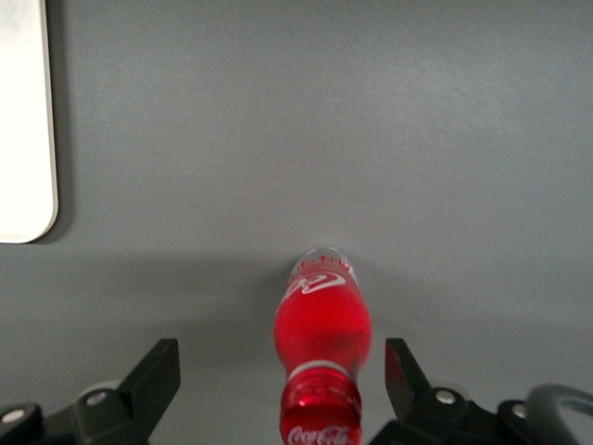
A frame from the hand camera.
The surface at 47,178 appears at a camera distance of 271 millimetres.
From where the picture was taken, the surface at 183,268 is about 277 millimetres away.
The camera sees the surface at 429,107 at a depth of 255 millimetres.
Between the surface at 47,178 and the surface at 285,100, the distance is 191 millimetres.
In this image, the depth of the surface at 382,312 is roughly 276 millimetres.
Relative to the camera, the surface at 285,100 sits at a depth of 259 millimetres.
